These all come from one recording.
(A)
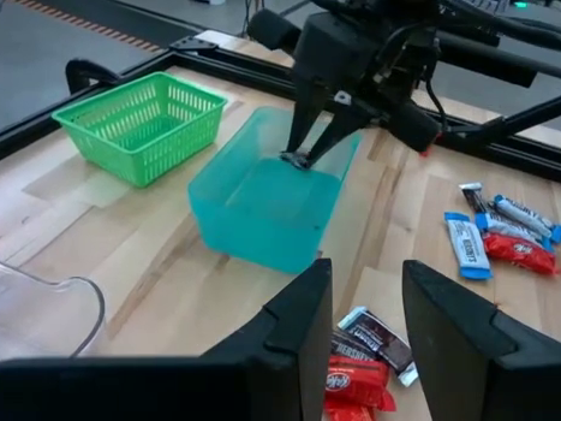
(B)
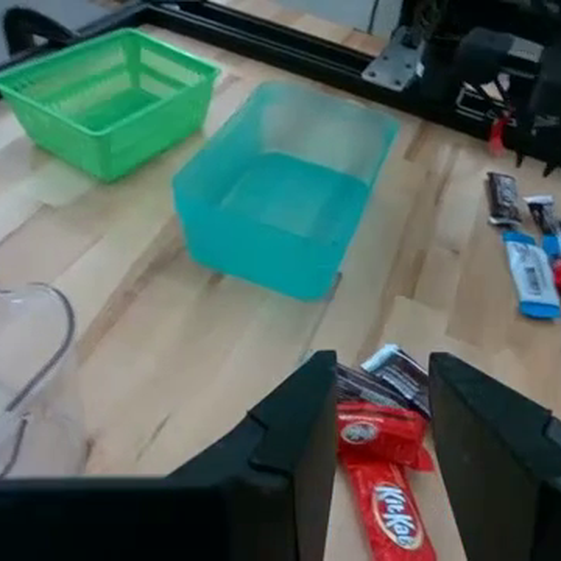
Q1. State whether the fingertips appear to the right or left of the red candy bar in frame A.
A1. Left.

